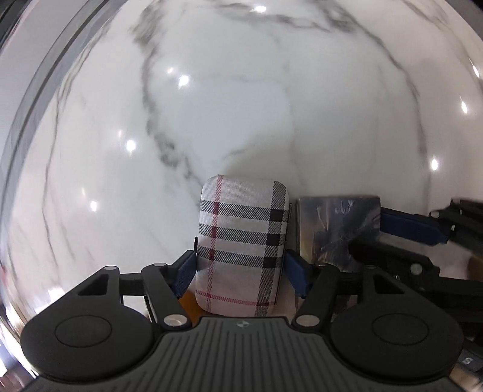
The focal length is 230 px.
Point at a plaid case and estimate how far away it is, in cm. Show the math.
Position in the image: (241, 241)
Edge pixels: (197, 242), (283, 251)
Apparent size = √((283 − 197)² + (251 − 242)²) = 86 px
Physical size ≈ 5.3 cm
Distance = focal length × physical size ÷ apparent size = 230 × 5.3 ÷ 86 = 14.2 cm
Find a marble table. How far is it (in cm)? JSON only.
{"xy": [226, 105], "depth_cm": 15.7}
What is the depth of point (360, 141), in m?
0.142
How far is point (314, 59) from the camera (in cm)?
14.2
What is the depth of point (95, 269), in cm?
19.2
